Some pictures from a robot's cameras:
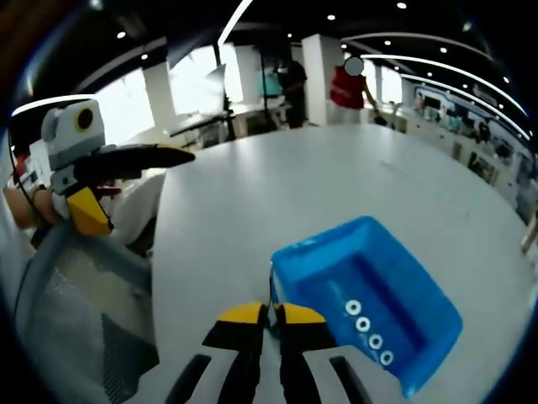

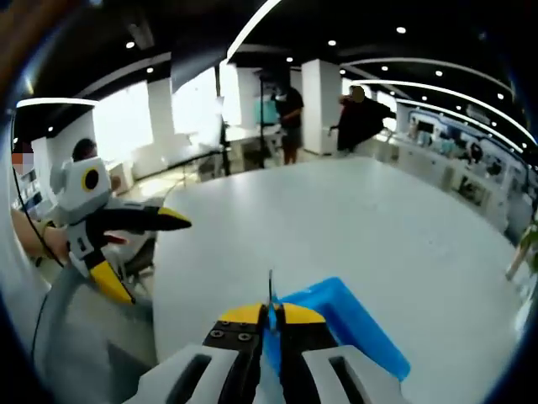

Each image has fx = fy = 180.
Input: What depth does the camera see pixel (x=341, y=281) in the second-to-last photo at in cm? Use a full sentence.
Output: The picture puts pixel (x=341, y=281) in the second-to-last photo at a depth of 17.6 centimetres.
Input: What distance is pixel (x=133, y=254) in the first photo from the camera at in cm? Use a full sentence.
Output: The camera sees pixel (x=133, y=254) in the first photo at a depth of 19.7 centimetres.
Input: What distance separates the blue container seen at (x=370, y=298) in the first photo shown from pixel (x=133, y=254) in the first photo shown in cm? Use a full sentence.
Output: The Euclidean distance from the blue container seen at (x=370, y=298) in the first photo shown to pixel (x=133, y=254) in the first photo shown measures 30.8 centimetres.
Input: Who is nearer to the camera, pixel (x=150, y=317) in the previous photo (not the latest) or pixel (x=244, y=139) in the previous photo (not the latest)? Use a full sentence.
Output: The nearer to the camera, of pixel (x=150, y=317) in the previous photo (not the latest) and pixel (x=244, y=139) in the previous photo (not the latest), is pixel (x=150, y=317) in the previous photo (not the latest).
